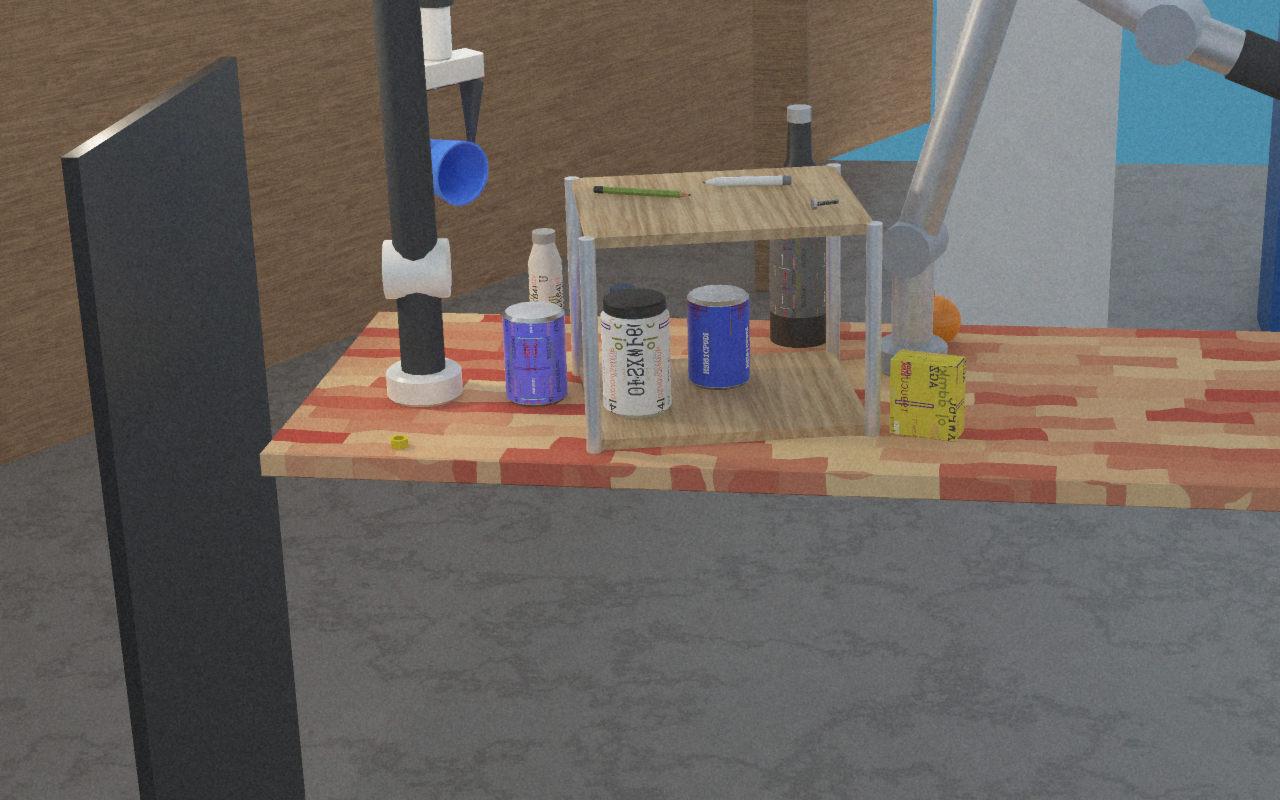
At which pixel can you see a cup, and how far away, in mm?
(458,170), 3014 mm

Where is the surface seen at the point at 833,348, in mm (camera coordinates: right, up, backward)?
(239, 64, -2703)

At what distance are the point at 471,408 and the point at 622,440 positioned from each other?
23.0 centimetres

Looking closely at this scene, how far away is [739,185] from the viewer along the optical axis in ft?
8.357

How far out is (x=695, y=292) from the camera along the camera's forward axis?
258.8cm

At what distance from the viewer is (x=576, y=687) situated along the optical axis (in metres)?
3.793

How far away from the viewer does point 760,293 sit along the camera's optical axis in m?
5.847

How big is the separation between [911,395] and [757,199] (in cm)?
28.5

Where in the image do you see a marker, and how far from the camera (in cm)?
(749, 181), 254.4 cm

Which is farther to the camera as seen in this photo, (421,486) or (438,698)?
(421,486)

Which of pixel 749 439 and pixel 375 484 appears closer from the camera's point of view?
pixel 749 439

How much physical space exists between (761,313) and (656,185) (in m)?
3.137

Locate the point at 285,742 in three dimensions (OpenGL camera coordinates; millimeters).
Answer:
(-511, -494, -3152)

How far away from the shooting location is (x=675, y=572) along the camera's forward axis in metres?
4.221

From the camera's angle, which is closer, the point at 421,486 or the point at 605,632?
the point at 605,632

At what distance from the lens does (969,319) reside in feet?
15.471

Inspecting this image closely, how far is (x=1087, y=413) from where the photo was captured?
8.268 feet

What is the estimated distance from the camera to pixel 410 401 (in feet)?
8.513

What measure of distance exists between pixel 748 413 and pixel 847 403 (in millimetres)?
119
